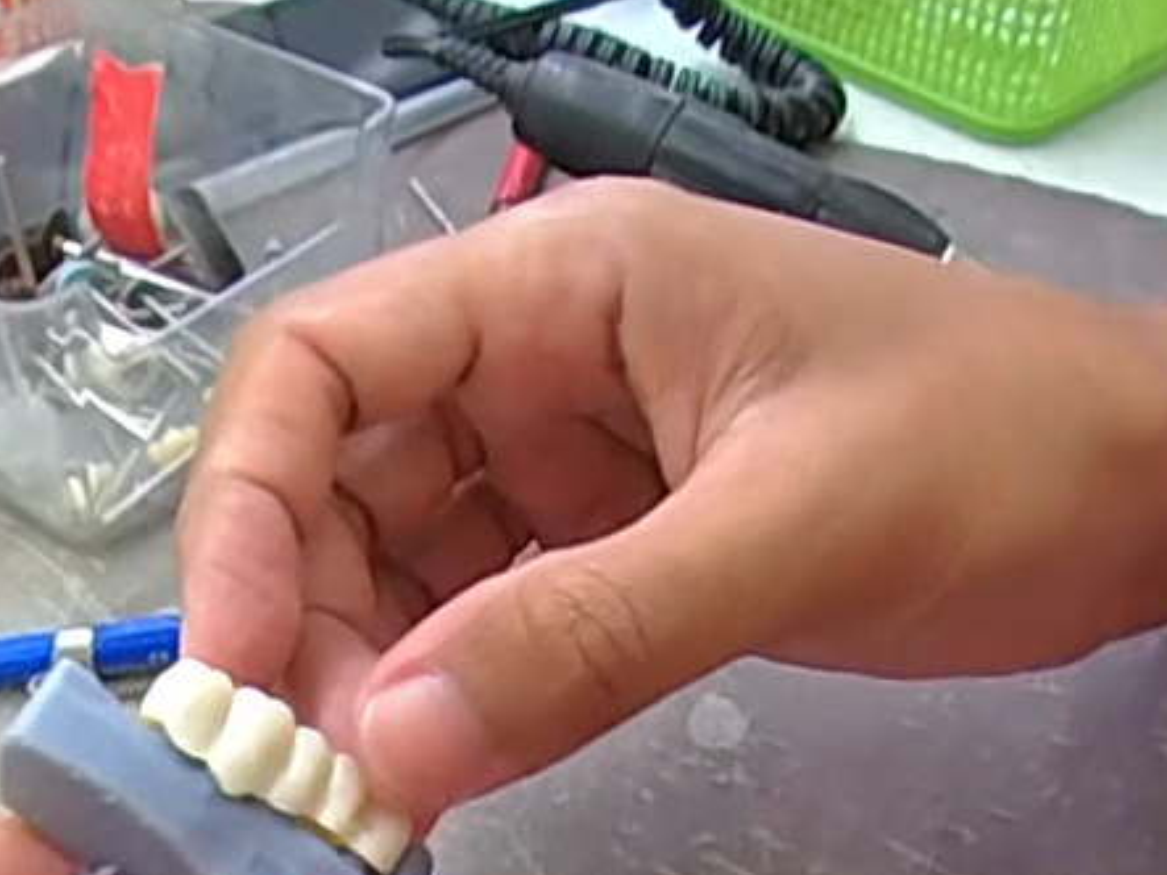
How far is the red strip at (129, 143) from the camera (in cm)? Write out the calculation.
Edges: (118, 57), (119, 253)
True size ≈ 4.3 cm
Size in pixels = √((119 − 118)² + (253 − 57)²) = 196 px
Focal length ≈ 1510 px
Distance = focal length × true size / size in pixels = 1510 × 4.3 / 196 = 33.1 cm
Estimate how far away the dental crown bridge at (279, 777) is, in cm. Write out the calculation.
Edges: (163, 673), (398, 864)
True size ≈ 3.2 cm
Size in pixels = √((398 − 163)² + (864 − 673)²) = 303 px
Distance = focal length × true size / size in pixels = 1510 × 3.2 / 303 = 15.9 cm
